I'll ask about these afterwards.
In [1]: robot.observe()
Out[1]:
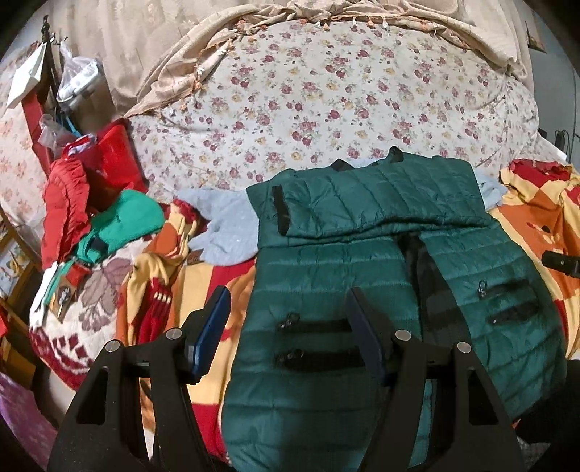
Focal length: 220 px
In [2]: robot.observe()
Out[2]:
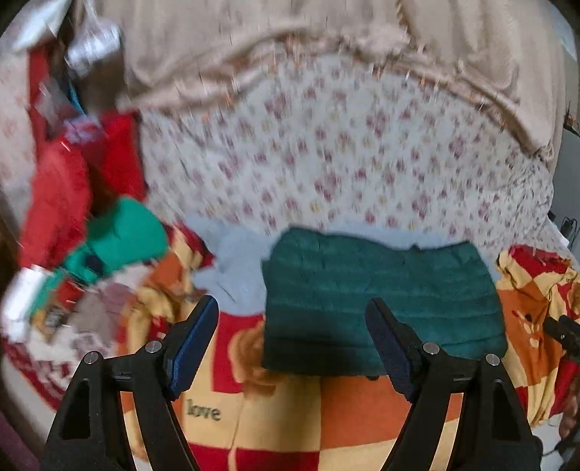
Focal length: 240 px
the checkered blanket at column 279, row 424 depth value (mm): 245
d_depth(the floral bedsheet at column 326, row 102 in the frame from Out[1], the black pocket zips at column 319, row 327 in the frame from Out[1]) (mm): 245
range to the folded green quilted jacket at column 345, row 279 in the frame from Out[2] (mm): 361
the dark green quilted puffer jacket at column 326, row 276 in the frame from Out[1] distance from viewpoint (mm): 283
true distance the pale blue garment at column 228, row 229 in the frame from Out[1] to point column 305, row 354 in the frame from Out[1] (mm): 332
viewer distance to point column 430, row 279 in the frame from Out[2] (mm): 357
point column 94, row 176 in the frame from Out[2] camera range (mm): 400
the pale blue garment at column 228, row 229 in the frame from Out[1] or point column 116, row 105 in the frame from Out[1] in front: pale blue garment at column 228, row 229 in the frame from Out[1]
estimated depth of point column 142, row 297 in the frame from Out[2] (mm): 332
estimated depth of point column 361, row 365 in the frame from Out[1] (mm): 185
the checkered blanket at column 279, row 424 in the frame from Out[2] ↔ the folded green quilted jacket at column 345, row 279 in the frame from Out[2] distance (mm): 242
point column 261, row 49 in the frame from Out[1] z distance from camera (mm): 444
